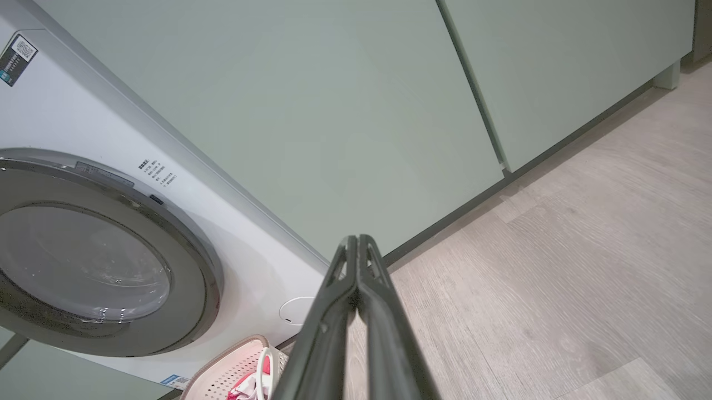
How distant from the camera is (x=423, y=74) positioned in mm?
440

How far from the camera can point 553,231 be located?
54.5 cm

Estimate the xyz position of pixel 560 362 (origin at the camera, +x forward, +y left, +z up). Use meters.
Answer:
(0.406, -0.310, -0.214)

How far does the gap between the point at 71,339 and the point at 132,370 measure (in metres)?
0.205

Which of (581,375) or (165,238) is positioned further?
(165,238)

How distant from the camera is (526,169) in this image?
0.646 metres

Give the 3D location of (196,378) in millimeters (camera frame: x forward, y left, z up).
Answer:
(672, 407, -392)

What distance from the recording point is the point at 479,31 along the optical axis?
419 millimetres

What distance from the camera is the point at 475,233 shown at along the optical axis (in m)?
0.656

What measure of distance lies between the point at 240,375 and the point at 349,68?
753mm

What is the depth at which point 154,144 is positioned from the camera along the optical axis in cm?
40.4

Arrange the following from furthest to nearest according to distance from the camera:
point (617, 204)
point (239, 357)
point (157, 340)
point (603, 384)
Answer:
point (239, 357) → point (157, 340) → point (617, 204) → point (603, 384)

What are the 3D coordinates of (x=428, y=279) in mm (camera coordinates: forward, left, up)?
(645, -168, -135)

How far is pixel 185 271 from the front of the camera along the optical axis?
0.501m

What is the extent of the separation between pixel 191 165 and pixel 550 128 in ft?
2.222

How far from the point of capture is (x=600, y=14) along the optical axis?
17.05 inches

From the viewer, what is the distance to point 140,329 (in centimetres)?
58.9

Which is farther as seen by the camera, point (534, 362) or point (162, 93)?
point (534, 362)

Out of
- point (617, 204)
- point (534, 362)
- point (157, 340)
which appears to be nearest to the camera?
point (534, 362)

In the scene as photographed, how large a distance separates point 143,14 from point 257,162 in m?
0.235

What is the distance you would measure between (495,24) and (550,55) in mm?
129

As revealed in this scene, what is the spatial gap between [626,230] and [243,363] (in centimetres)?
86.3

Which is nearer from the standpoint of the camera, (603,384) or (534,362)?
(603,384)
